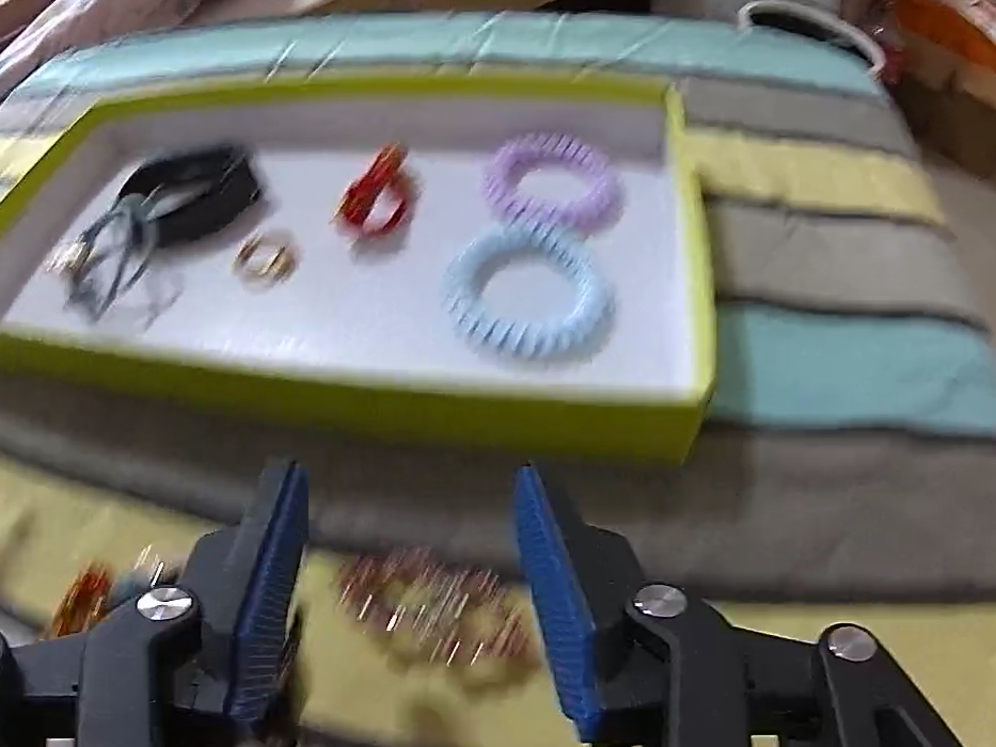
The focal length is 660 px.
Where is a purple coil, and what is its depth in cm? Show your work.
Location: (552, 174)
Edge pixels: (487, 168), (622, 194)
Apparent span = √((622 - 487)² + (194 - 168)²) = 137 px
Real span ≈ 5.4 cm
Depth = focal length · real span / apparent span = 660 · 5.4 / 137 = 26.0 cm
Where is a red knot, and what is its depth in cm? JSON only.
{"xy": [378, 194], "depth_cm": 23.8}
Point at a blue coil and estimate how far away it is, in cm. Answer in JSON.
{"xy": [528, 297], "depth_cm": 21.4}
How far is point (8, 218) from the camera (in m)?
0.258
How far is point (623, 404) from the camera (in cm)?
14.8
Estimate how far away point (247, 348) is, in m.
0.216
